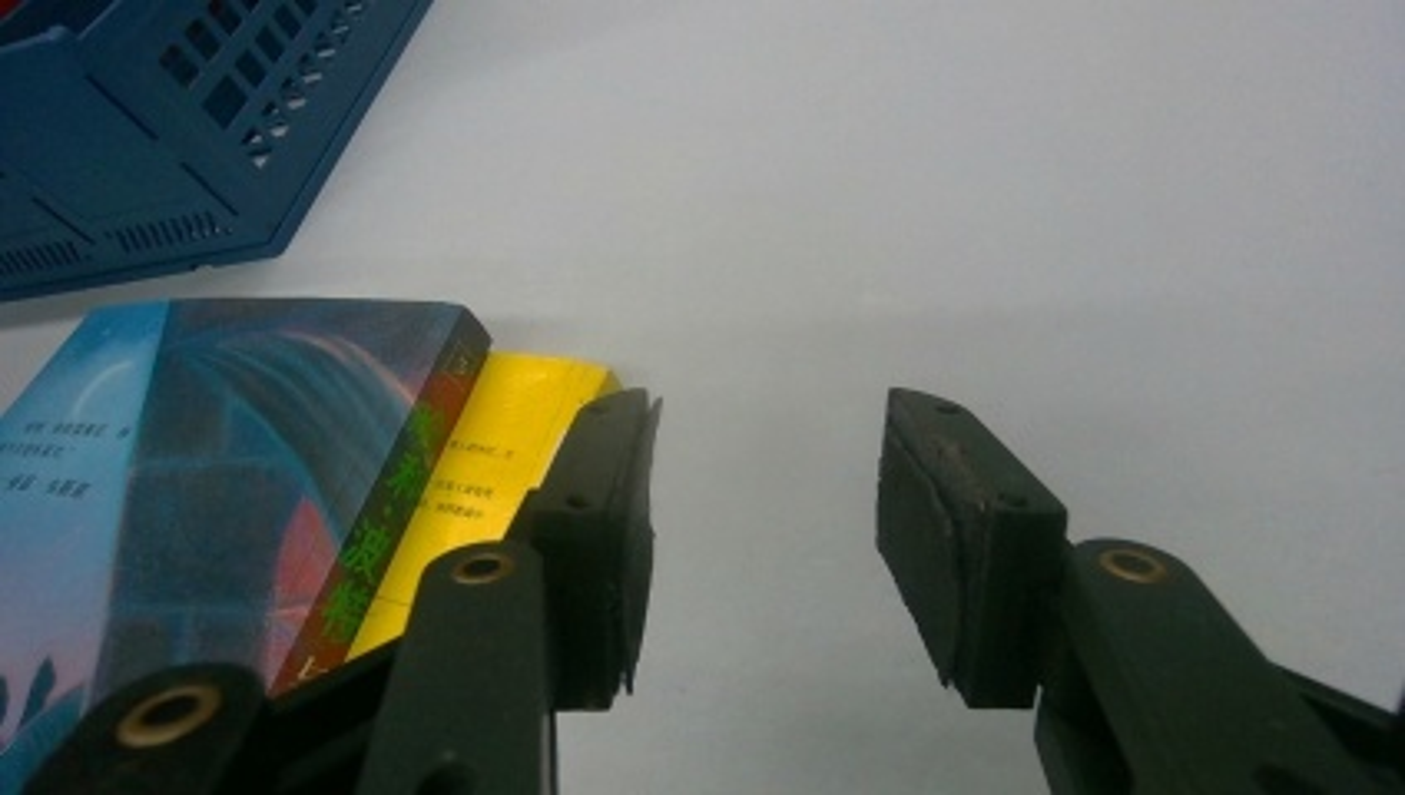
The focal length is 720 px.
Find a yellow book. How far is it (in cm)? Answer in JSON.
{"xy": [535, 389], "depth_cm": 18.8}
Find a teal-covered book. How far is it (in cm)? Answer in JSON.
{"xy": [226, 425], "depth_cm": 18.7}
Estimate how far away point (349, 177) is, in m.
0.314
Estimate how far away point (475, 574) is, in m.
0.070
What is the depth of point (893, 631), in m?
0.146
